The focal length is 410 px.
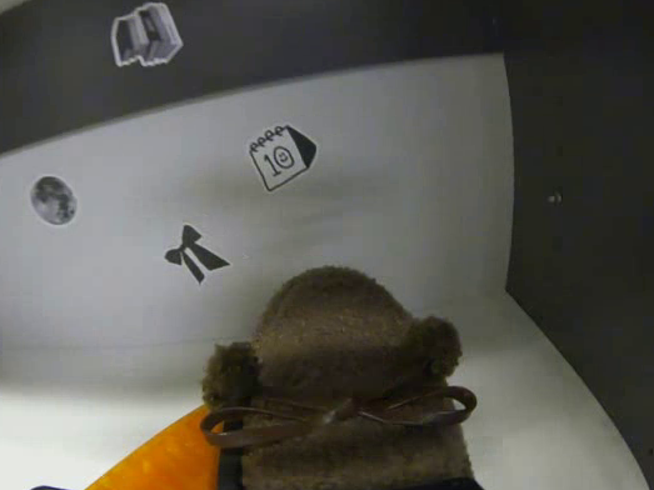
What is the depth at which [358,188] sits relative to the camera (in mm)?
270

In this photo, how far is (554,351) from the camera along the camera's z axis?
9.68 inches

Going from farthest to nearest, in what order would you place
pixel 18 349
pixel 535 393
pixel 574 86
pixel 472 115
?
1. pixel 18 349
2. pixel 472 115
3. pixel 535 393
4. pixel 574 86

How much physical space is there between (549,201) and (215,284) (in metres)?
0.247

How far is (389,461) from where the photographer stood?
0.098 m

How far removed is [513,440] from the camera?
0.188 metres

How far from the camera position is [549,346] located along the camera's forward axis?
0.252 meters

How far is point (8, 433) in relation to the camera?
199 mm

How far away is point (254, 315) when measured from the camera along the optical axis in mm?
308

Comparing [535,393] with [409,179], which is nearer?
[535,393]

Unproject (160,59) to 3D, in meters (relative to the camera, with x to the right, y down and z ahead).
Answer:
(-0.101, -0.134, 0.212)

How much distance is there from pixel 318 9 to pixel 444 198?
0.557 ft

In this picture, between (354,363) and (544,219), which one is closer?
(354,363)

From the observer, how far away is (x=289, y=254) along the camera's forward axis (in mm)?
286

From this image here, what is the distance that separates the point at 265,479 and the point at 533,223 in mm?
253

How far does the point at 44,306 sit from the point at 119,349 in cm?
8.1

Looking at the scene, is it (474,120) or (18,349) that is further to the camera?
(18,349)

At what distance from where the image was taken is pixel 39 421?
0.218m

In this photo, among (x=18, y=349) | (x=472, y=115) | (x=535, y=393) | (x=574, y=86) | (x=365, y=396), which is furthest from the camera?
(x=18, y=349)

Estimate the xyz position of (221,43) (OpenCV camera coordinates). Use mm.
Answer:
(-60, -143, 214)

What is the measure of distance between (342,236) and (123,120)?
0.177 meters

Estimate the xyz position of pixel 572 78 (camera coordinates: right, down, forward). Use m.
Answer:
(0.140, -0.096, 0.171)

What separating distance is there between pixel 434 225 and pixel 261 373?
0.660 ft
